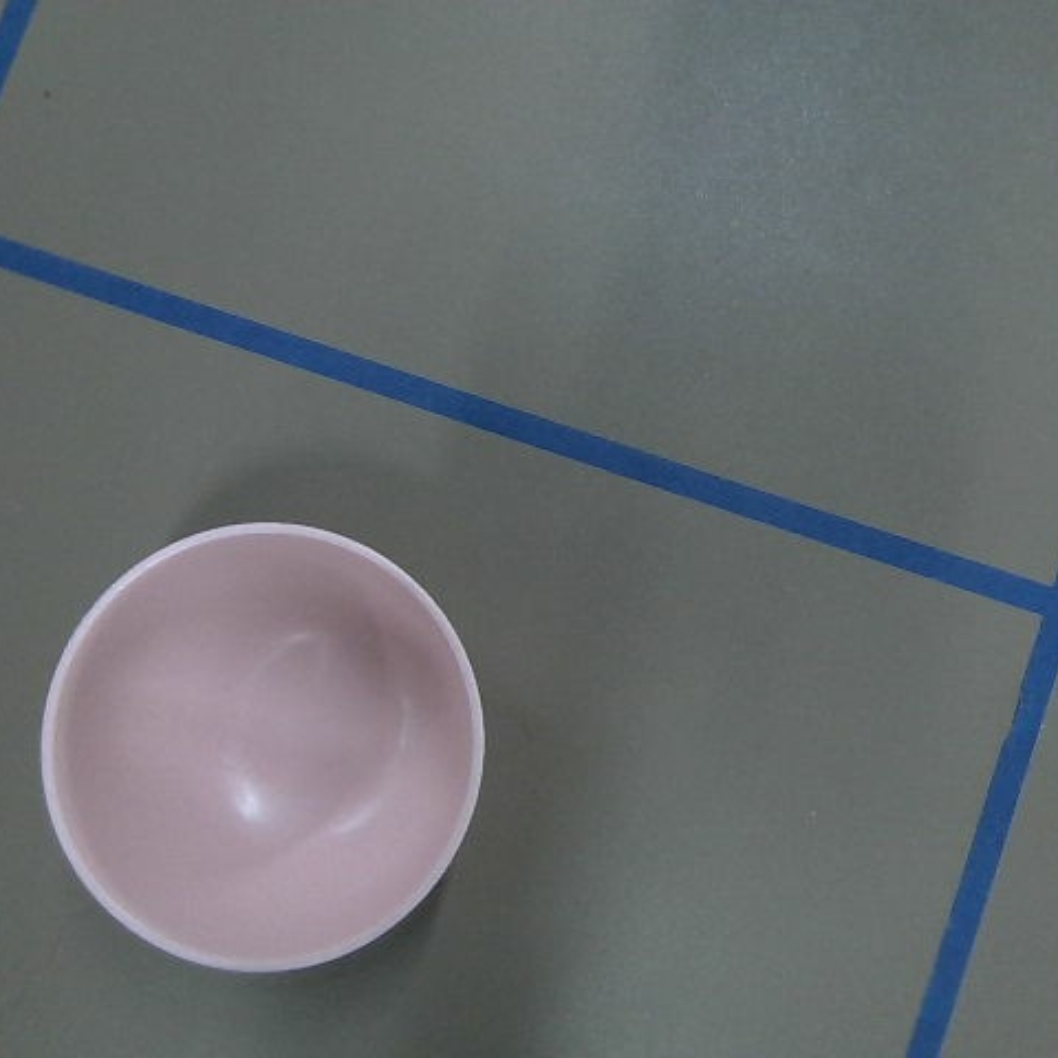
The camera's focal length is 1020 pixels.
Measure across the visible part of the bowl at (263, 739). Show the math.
Physical span ≈ 12.0 cm
Opposite edges: (262, 523), (262, 970)
Span in the image = 970 - 523 = 447 px
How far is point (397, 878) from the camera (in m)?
0.29
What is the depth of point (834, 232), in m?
0.35
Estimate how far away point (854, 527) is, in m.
0.34
